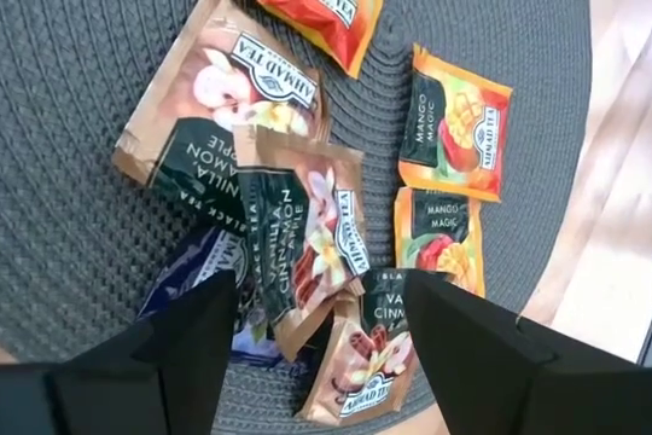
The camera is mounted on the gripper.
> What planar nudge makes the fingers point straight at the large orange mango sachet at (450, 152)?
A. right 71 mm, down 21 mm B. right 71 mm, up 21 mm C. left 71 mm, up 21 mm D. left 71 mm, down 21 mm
B.
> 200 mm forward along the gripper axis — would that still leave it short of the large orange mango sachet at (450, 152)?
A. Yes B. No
B.
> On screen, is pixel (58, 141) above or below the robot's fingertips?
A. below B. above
B.
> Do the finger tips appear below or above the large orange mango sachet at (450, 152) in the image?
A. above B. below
B.
